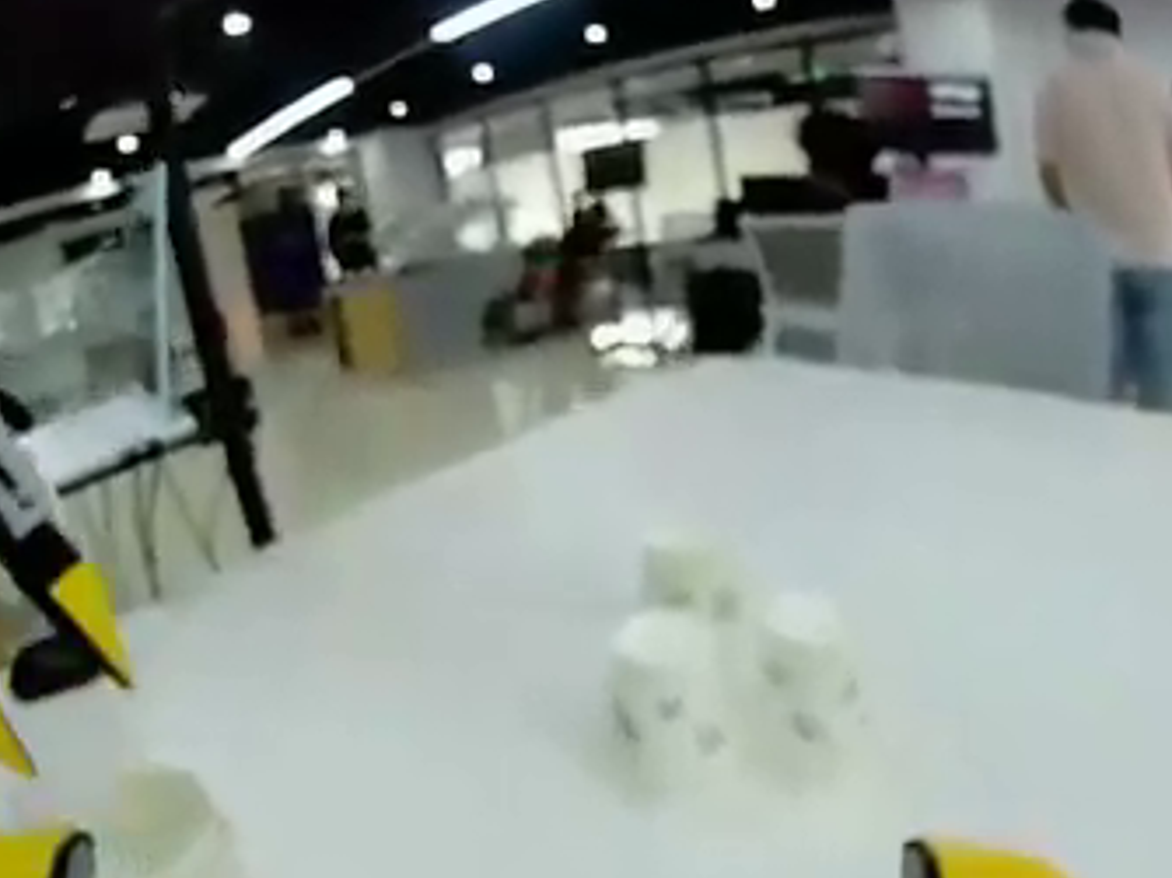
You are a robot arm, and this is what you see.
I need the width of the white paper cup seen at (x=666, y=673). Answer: 5.4 cm
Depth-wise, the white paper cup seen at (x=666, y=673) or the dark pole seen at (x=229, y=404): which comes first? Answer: the white paper cup
